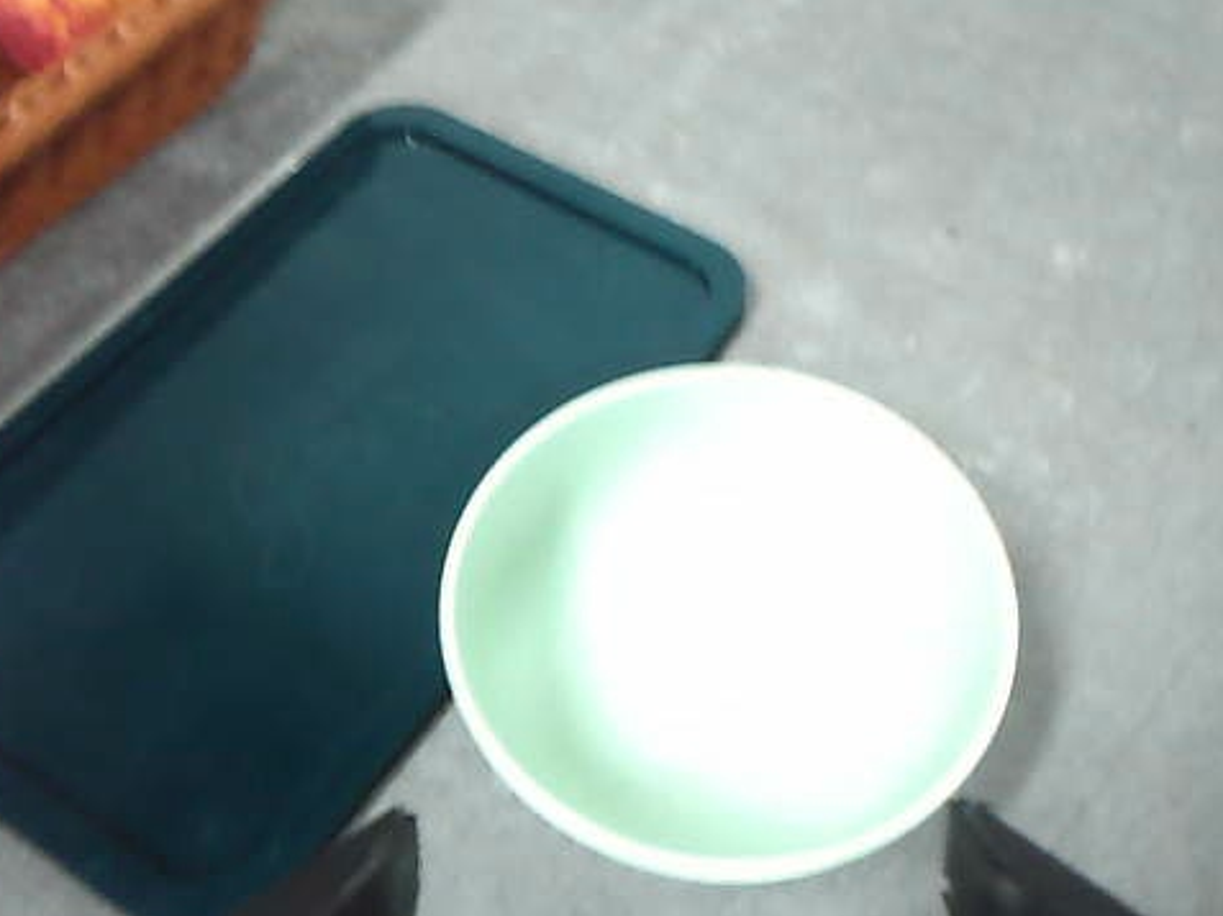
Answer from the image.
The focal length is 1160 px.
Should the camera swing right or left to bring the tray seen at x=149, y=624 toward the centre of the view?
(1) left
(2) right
1
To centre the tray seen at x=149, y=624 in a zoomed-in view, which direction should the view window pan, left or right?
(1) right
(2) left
2
